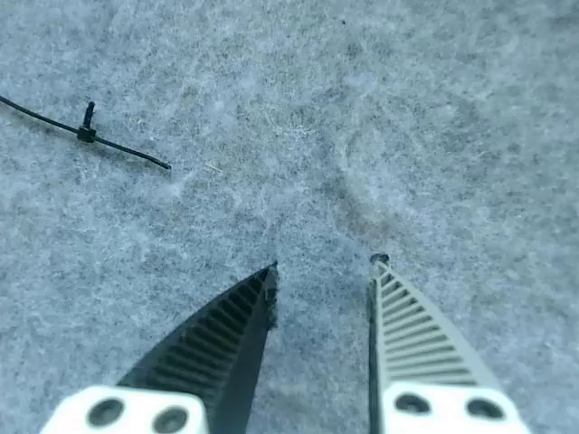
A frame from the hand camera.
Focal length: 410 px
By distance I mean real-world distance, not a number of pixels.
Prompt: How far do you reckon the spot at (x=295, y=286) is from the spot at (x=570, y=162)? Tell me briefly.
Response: The distance is about 10.6 centimeters.

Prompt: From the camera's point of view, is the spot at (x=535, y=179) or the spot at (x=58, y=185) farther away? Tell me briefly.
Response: Probably the spot at (x=58, y=185).

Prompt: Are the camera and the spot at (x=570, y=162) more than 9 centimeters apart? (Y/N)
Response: Y

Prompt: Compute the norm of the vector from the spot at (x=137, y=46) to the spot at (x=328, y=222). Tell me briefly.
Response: 10.6 centimeters or so.

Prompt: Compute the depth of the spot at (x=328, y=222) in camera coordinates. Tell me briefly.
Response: About 15.1 centimeters.

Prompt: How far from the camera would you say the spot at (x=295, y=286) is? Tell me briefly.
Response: Estimated at 15.1 centimeters.

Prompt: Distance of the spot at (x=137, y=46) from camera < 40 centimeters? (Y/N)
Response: Y

